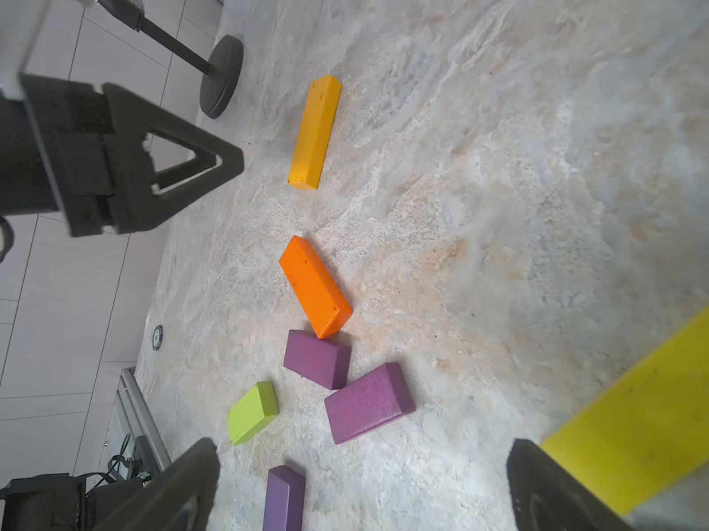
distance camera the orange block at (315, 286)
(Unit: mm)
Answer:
It's about 235 mm away.
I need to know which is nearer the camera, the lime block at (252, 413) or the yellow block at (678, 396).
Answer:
I'd say the yellow block.
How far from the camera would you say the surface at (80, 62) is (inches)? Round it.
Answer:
21 in, roughly.
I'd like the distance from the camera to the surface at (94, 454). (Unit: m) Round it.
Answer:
Around 0.63 m.
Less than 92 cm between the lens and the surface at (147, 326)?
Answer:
yes
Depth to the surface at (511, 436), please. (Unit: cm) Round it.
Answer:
That's 14 cm.
